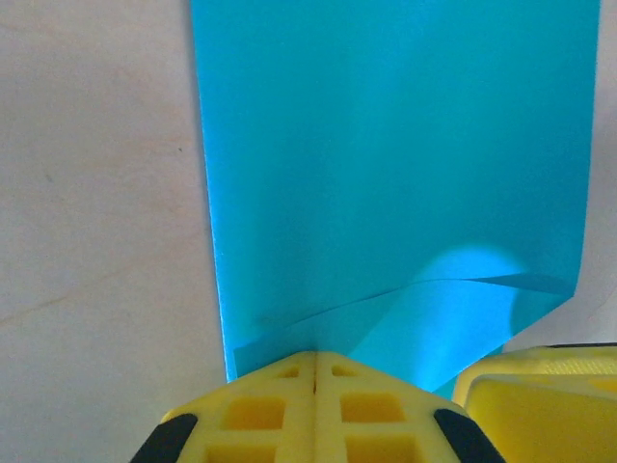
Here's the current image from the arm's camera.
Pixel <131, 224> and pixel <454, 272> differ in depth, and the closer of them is pixel <131, 224>.
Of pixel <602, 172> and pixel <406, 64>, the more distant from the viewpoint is pixel <602, 172>.
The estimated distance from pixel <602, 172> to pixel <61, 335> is 0.174 metres.
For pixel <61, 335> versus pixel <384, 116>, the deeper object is pixel <384, 116>.
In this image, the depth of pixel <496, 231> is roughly 0.119 metres.
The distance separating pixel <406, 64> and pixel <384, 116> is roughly 0.013 metres.
